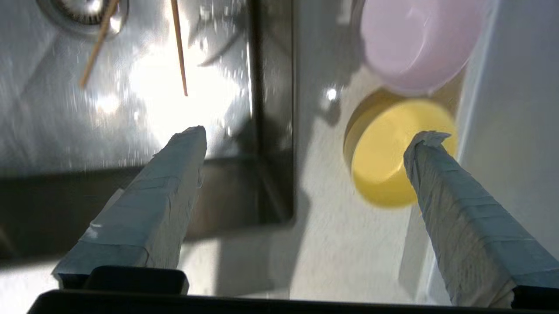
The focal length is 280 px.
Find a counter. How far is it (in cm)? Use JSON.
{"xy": [331, 244], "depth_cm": 37.0}
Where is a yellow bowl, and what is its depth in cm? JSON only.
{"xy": [388, 152], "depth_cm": 32.7}
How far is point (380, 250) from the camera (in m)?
0.391
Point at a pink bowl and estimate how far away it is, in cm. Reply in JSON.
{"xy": [414, 39], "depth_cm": 28.7}
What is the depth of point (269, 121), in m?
0.422
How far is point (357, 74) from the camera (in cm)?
29.4
